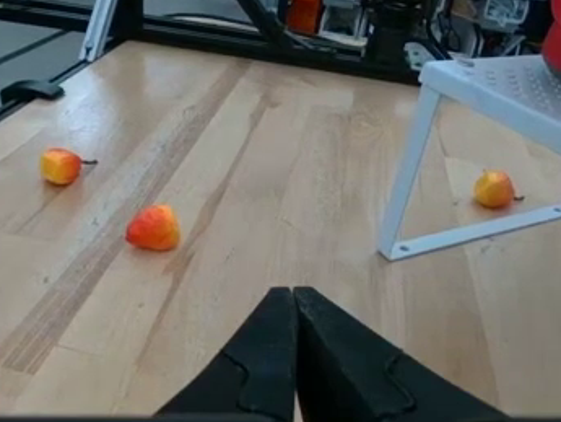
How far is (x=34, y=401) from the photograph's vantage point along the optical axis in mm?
238

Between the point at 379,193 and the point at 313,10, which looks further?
the point at 313,10

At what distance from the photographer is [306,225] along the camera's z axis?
1.311ft

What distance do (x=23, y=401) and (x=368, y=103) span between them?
0.512 metres

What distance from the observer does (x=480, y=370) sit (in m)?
0.299

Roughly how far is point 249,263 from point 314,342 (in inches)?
10.67

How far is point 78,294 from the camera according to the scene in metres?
0.302

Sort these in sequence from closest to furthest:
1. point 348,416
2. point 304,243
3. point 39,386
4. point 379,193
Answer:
point 348,416
point 39,386
point 304,243
point 379,193

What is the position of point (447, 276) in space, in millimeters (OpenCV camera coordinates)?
(113, 45, 368)

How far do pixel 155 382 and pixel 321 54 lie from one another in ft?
1.849

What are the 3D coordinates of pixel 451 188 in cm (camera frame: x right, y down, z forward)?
(15.1, -2.0, 48.3)

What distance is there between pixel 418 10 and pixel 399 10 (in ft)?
0.079

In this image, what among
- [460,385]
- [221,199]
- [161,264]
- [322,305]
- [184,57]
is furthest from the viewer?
[184,57]

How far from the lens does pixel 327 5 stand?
2340 millimetres

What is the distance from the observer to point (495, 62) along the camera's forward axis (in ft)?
1.046

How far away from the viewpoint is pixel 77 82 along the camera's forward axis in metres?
0.583

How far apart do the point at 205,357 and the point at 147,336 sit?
0.115 ft

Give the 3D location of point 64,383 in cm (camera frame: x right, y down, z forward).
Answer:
(-10.7, 8.5, 24.9)

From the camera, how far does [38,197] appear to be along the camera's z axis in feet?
1.244

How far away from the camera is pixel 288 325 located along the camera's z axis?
0.279 ft

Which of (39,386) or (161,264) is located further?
(161,264)

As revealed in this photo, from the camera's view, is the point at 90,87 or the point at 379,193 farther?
the point at 90,87

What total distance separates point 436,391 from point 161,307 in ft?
0.847
